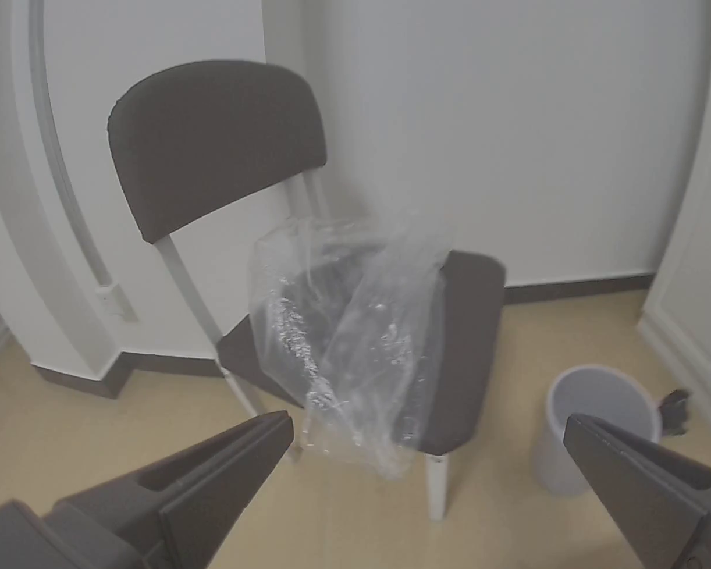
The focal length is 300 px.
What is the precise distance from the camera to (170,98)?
0.31 metres

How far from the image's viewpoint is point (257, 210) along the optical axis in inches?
23.54

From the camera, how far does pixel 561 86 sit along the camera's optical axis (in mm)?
587

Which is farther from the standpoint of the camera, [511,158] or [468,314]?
[511,158]

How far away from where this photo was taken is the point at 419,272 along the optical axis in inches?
15.38

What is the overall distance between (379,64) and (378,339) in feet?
2.24

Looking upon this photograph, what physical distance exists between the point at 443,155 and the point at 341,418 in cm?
72.5

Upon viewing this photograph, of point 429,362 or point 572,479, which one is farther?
point 572,479

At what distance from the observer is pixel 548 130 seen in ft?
2.17

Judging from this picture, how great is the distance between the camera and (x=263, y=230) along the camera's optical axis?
0.62 metres

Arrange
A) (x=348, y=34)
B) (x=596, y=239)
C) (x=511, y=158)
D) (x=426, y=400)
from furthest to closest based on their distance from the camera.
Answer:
(x=596, y=239), (x=511, y=158), (x=348, y=34), (x=426, y=400)

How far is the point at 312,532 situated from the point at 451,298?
0.58 m

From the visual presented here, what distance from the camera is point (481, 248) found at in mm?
893

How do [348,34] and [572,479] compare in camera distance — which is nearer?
[572,479]

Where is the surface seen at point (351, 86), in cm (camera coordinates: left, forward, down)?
(3.1, 68.1, -49.9)

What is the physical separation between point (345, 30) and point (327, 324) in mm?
713

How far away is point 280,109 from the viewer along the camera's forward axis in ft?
1.51

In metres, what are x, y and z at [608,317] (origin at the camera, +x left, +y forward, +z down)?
(-0.923, 0.859, 0.136)

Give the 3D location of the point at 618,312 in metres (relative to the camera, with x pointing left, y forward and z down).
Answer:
(-0.986, 0.864, 0.123)

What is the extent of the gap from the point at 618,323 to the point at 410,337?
1.02 metres

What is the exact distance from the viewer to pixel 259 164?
1.490 ft

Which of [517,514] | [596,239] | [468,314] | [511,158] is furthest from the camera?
[596,239]

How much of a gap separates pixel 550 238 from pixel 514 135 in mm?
373
